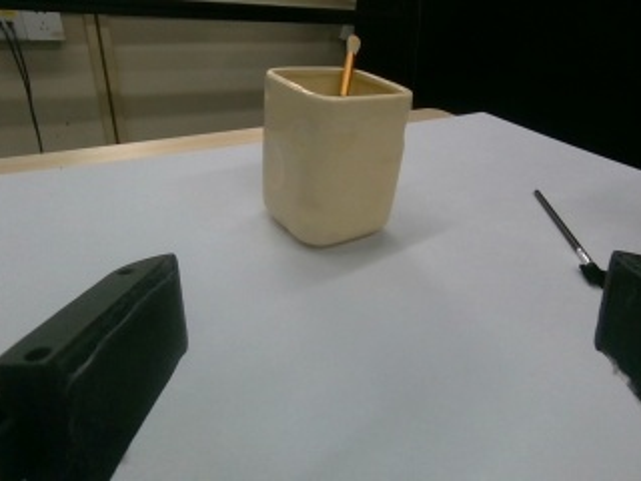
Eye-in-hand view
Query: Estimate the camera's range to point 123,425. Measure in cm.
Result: Close to 6.8 centimetres.
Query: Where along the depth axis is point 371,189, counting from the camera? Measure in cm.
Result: Estimated at 30.6 centimetres.
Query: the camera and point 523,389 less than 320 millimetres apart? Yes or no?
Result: yes
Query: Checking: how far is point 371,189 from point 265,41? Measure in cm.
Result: 147.2 centimetres
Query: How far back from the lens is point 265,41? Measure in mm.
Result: 1585 millimetres or so.
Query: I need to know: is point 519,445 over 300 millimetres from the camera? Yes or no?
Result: no
